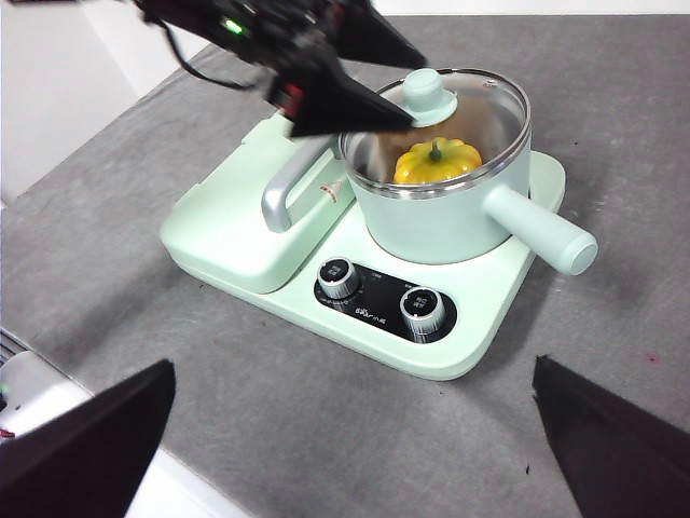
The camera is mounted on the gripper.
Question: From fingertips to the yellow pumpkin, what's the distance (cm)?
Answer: 33.6

